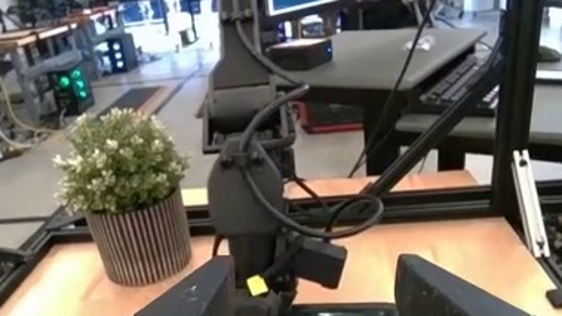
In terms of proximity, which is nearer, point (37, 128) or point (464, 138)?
point (464, 138)

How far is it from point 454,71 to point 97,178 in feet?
3.132

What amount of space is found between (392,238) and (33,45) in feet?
18.242

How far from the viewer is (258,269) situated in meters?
0.437

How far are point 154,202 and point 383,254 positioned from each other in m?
0.334

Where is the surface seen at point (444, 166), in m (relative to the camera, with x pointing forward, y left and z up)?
(1.029, -0.346, -0.020)

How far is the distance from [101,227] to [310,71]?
2.270 feet

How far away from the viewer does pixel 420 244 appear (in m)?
0.711

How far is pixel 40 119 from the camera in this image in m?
5.300

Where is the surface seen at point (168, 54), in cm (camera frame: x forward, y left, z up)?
(644.7, 149.4, 136.2)

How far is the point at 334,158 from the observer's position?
3328 mm

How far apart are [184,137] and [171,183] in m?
3.475

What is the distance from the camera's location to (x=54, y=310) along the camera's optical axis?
2.078 ft

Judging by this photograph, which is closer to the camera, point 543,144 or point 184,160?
point 184,160

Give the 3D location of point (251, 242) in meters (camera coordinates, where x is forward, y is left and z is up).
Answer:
(0.431, 0.027, -0.077)

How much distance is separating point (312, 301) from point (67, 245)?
457mm

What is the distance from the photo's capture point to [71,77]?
540.9 cm

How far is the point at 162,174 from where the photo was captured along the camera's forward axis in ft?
2.069

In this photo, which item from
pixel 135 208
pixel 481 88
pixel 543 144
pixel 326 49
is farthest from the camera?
pixel 326 49

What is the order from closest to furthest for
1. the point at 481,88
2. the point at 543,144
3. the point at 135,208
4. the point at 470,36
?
the point at 135,208 < the point at 481,88 < the point at 543,144 < the point at 470,36

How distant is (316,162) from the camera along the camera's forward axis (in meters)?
3.298

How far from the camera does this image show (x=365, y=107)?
3.438 feet

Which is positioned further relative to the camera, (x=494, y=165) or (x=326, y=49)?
(x=326, y=49)
